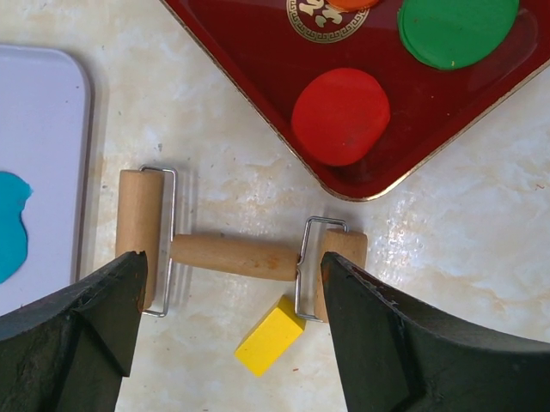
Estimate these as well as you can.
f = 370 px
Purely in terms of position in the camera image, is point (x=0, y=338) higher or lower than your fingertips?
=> In the camera image, point (x=0, y=338) appears lower than the fingertips.
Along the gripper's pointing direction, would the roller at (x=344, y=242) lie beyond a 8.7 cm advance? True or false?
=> false
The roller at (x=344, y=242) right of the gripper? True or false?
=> true
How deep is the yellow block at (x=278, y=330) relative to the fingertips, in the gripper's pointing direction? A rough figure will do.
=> Around 2 cm forward.
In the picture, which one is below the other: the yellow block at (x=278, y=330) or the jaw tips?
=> In the picture, the yellow block at (x=278, y=330) is below the jaw tips.
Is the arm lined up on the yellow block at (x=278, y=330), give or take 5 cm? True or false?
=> false
